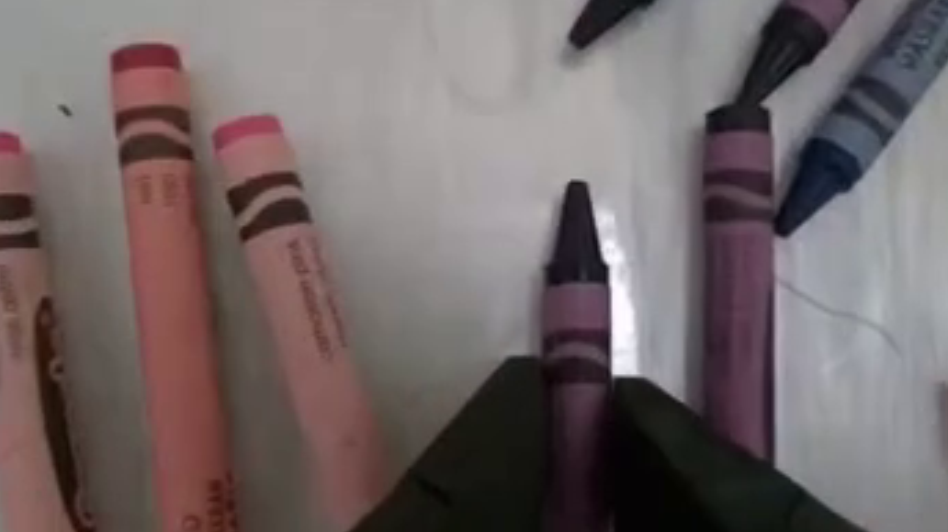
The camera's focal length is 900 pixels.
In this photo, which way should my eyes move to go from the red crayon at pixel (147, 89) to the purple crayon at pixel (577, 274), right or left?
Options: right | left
right
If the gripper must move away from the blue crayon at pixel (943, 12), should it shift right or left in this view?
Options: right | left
left
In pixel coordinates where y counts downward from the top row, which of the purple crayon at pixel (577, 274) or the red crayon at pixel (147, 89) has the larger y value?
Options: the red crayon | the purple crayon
the purple crayon
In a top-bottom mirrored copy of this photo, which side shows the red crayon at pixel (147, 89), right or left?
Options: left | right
left
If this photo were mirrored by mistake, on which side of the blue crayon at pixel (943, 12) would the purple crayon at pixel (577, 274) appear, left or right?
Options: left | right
right
